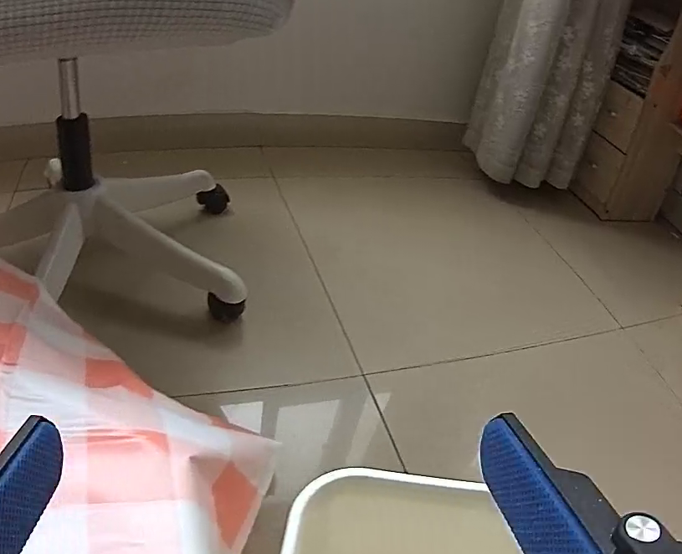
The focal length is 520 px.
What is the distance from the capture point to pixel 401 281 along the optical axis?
37.36 inches

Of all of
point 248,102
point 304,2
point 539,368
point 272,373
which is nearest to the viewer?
point 272,373

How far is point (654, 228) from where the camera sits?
139.7cm

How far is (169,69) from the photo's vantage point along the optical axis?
3.642 feet

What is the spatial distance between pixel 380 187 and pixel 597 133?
2.190ft

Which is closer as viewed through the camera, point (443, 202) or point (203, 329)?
point (203, 329)

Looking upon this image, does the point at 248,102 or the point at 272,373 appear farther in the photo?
the point at 248,102

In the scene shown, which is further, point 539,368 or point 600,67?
point 600,67

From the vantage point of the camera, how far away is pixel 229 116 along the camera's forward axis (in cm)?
122.7

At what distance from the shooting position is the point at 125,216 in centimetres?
72.7

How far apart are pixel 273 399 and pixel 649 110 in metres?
1.20

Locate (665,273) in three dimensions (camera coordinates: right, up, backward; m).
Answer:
(0.884, 0.011, -1.198)

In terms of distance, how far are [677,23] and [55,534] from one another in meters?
1.54

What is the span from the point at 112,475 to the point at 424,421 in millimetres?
503

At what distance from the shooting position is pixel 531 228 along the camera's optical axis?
1216mm

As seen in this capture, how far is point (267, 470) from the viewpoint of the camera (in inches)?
16.14

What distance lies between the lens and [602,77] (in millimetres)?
1154

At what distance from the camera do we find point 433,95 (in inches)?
54.15

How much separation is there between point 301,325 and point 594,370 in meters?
0.54

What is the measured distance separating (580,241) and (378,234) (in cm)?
55.8

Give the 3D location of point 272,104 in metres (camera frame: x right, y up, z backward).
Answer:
(-0.167, 0.440, -1.256)

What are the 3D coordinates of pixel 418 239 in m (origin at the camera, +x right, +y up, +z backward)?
(0.164, 0.078, -1.075)

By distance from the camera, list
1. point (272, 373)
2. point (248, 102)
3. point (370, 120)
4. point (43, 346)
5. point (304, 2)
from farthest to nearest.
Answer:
point (370, 120)
point (248, 102)
point (304, 2)
point (272, 373)
point (43, 346)
